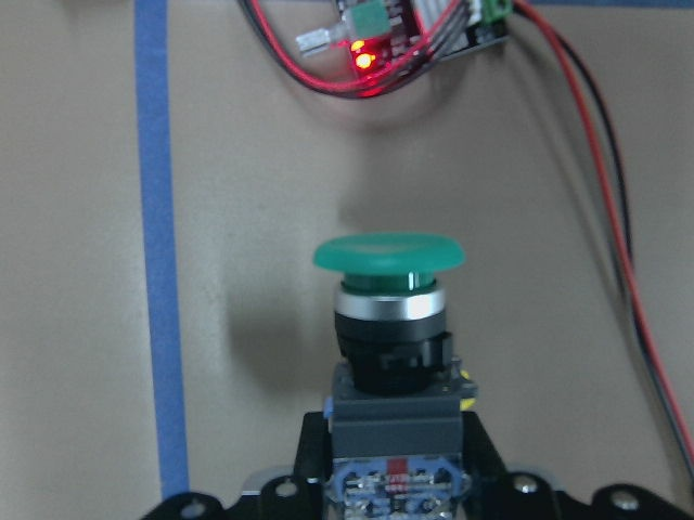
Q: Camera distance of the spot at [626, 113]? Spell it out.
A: Seventeen centimetres
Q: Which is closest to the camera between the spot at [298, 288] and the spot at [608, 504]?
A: The spot at [608, 504]
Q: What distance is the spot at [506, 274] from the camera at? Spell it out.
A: Seventeen centimetres
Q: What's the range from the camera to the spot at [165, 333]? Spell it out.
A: Seventeen centimetres
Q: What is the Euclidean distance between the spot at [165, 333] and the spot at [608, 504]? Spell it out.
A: Fourteen centimetres
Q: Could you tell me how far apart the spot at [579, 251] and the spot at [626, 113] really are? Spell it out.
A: Five centimetres
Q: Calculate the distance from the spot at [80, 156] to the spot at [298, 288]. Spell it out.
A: Eight centimetres
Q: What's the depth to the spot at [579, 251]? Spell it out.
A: Seventeen centimetres
